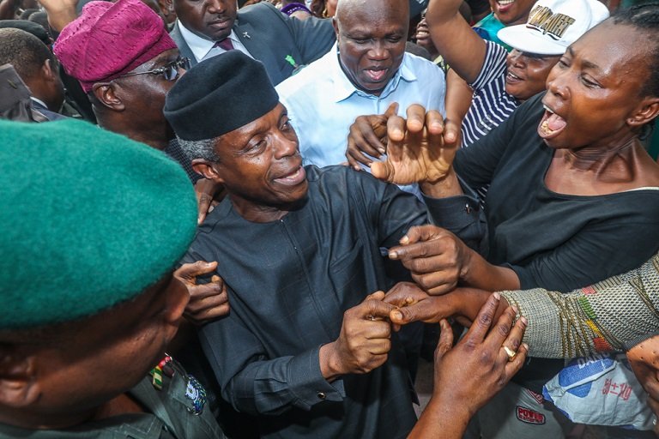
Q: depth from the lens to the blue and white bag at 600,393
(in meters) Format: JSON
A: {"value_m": 1.222}
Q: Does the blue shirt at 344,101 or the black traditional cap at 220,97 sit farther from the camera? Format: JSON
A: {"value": "blue shirt"}
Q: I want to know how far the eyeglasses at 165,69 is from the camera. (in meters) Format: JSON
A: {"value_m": 1.535}
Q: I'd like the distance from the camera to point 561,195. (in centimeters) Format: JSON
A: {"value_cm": 118.6}
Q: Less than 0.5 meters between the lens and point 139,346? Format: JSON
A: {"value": false}
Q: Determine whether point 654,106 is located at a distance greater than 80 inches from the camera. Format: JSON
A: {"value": false}
